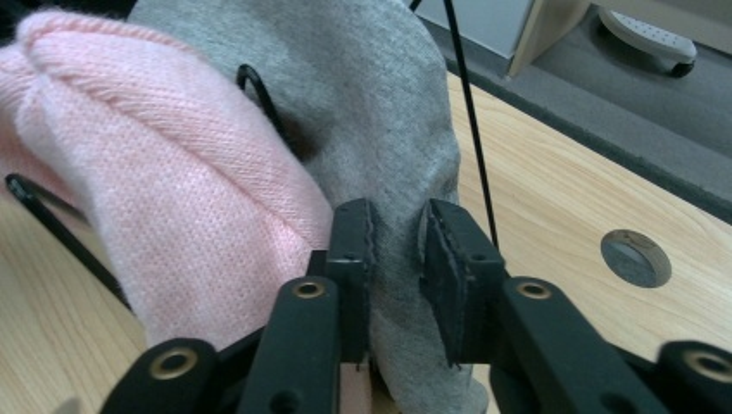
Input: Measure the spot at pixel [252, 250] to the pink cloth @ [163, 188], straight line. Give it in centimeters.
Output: about 2.5 cm
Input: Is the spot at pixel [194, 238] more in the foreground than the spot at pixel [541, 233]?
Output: yes
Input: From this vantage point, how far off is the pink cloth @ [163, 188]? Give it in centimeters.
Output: about 8.6 cm
